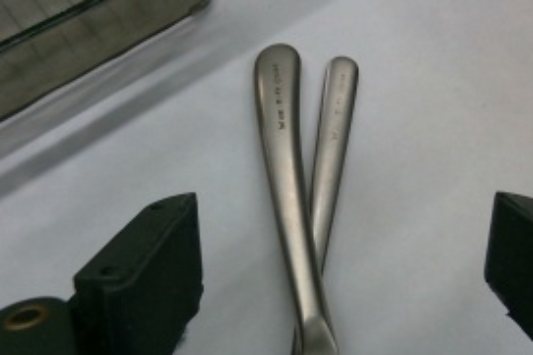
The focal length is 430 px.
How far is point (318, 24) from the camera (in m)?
0.178
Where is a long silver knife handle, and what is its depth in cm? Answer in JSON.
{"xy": [279, 59], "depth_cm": 16.7}
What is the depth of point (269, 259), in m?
0.149
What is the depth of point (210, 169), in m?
0.155
